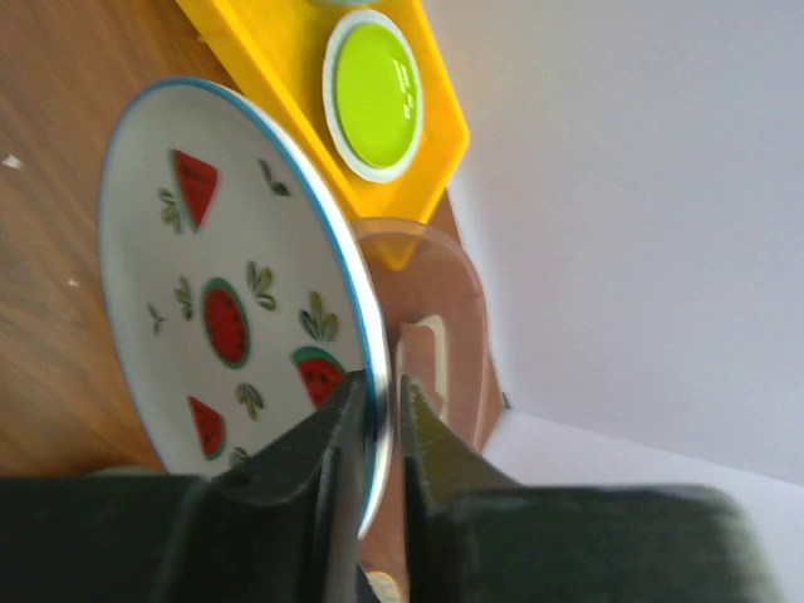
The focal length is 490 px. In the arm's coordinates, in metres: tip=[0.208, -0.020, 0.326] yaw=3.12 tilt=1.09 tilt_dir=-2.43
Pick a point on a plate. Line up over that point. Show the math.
Plate: at (244, 308)
Spot straight below the gripper: (2, 285)
Error right in the picture ≈ 0.014 m
Error up in the picture ≈ 0.011 m (as if seen from straight overhead; perspective puts the point's pixel below the landing spot)
Picture right, in the arm's axes = (cos(yaw), sin(yaw)) = (cos(3.12), sin(3.12)) = (-1.000, 0.022)
Picture up, in the arm's axes = (-sin(yaw), cos(yaw)) = (-0.022, -1.000)
Move = error right × picture right + error up × picture up = 0.014 × (-1.000, 0.022) + 0.011 × (-0.022, -1.000) = (-0.014, -0.011) m
Target = tip + move = (0.208, -0.020) + (-0.014, -0.011) = (0.194, -0.031) m
Length of the move = √((-0.014)² + (-0.011)²) = 0.018 m
Lined up before the move (within 0.02 m)? 0.018 < 0.02, so yes
